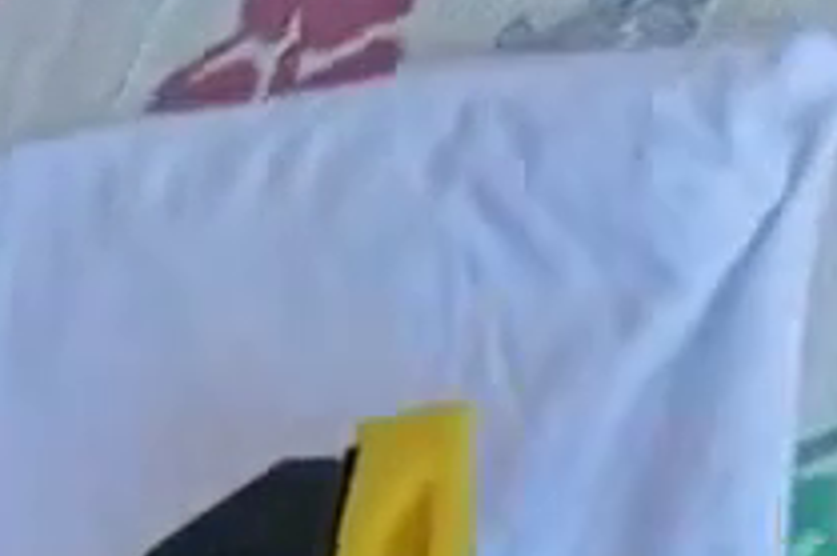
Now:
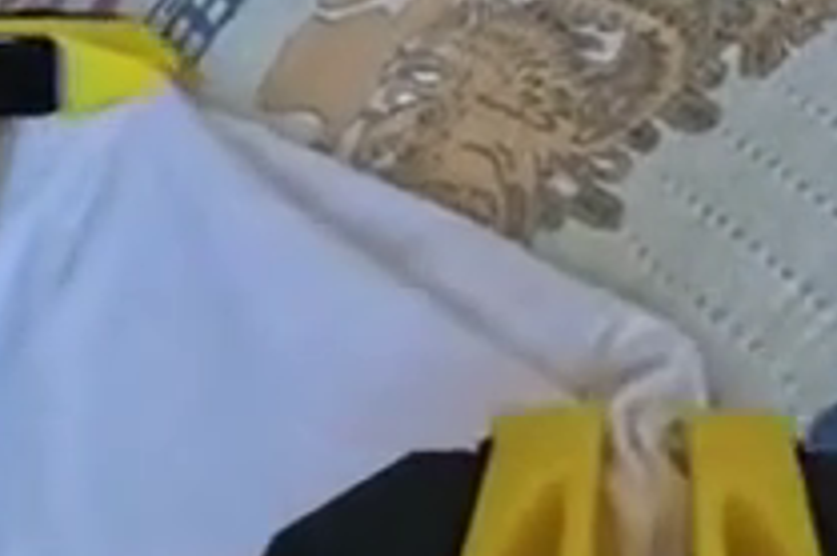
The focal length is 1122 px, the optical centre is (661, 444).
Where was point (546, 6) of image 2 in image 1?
out of view
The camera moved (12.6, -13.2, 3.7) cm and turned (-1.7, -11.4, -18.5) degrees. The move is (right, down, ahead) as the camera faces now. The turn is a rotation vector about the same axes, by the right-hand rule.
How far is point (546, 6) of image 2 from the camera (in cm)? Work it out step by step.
Same point in image 1: out of view, so can't triangulate
Depth by eye ≈ 23.6 cm
